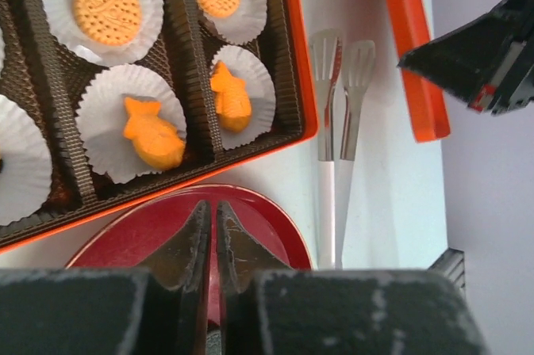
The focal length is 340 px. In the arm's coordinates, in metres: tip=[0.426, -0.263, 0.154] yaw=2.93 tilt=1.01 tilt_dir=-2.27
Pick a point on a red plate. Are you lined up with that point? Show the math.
Red plate: pixel (144, 228)
Spot straight below the gripper: (128, 189)
Offset right in the image ≈ 0.028 m
Offset up in the image ≈ -0.037 m
Image right, in the arm's axes = (cos(yaw), sin(yaw)) = (cos(2.93), sin(2.93)) = (-0.978, 0.210)
Image up, in the arm's axes = (-sin(yaw), cos(yaw)) = (-0.210, -0.978)
Move = offset right × image right + offset up × image up = 0.028 × (-0.978, 0.210) + (-0.037) × (-0.210, -0.978) = (-0.020, 0.042) m
Goal = tip + move = (0.426, -0.263) + (-0.020, 0.042) = (0.406, -0.221) m
Distance to move = √((-0.020)² + 0.042²) = 0.047 m
Lined up (within 0.02 m)? 0.047 ≥ 0.02, so no
